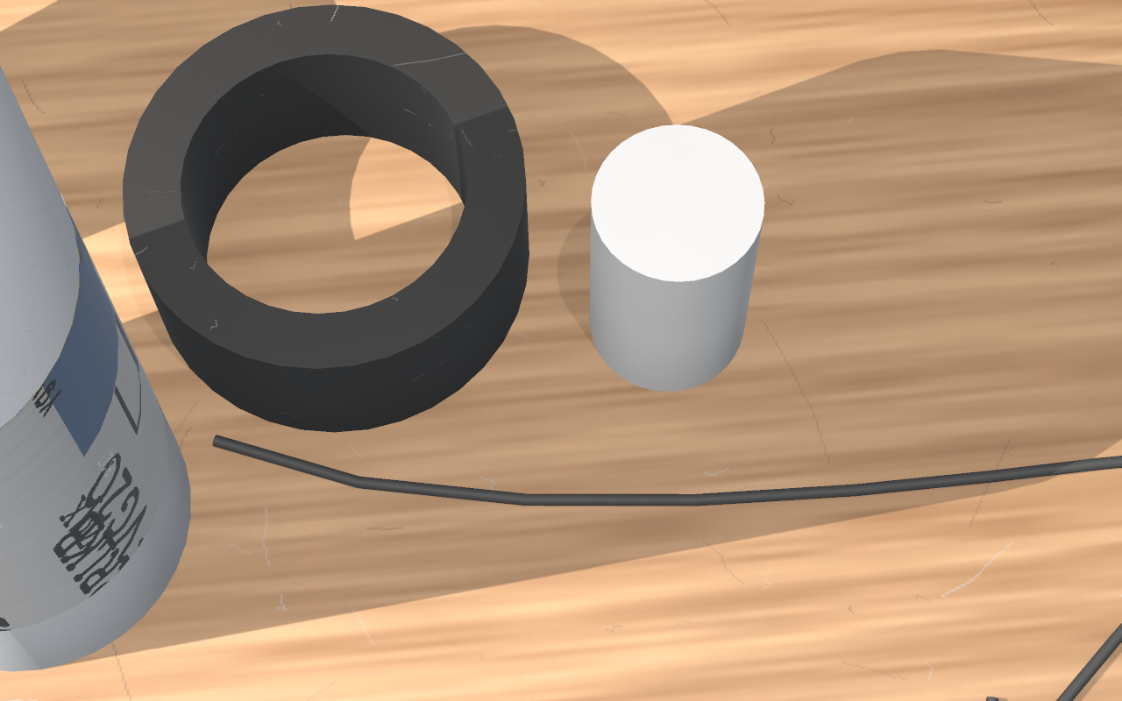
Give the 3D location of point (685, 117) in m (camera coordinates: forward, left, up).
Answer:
(0.684, -0.036, 0.067)

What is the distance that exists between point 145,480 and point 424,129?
139 millimetres

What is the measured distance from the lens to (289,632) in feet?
2.062

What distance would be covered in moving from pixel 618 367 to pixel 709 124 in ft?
0.270

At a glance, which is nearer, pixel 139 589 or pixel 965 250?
pixel 139 589

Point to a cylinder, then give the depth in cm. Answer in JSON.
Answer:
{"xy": [672, 255], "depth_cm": 58.5}

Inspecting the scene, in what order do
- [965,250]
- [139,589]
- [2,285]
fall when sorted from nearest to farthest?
[2,285] → [139,589] → [965,250]

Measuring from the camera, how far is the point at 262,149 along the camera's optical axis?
674 mm

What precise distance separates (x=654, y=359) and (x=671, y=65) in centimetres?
10.4

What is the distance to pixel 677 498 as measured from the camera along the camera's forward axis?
0.638m

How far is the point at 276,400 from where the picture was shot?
63.1 centimetres

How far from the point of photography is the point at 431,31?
0.641 m

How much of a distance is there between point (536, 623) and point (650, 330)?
85 millimetres

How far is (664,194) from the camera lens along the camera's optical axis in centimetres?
59.1

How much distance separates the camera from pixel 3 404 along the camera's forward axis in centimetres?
47.9

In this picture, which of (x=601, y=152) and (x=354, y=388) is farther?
(x=601, y=152)

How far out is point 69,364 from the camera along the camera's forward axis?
499 millimetres

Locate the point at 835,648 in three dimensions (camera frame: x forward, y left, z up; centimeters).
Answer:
(62.6, -7.3, -7.9)
